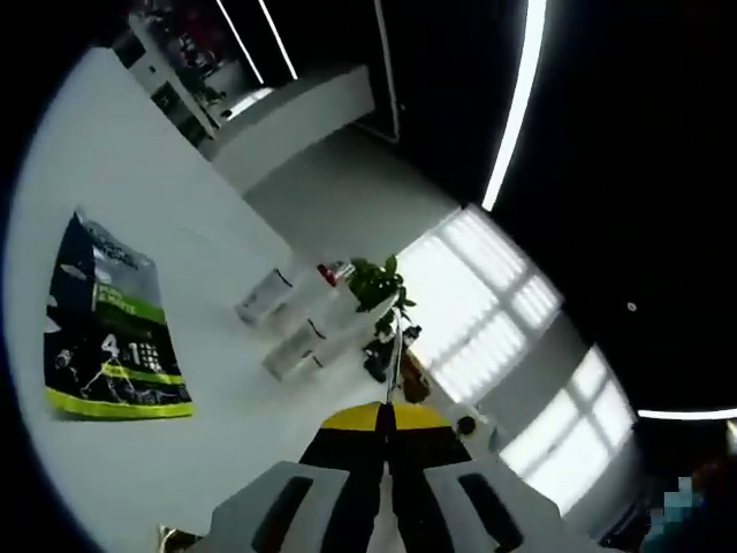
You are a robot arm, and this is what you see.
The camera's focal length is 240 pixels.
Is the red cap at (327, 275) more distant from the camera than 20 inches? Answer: no
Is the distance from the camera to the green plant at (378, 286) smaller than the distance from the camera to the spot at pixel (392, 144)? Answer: yes
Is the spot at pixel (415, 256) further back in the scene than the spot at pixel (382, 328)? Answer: yes
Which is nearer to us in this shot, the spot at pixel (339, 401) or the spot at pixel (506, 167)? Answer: the spot at pixel (339, 401)
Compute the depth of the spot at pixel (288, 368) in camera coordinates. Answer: approx. 11.1 inches
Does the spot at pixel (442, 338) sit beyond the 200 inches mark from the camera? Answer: no
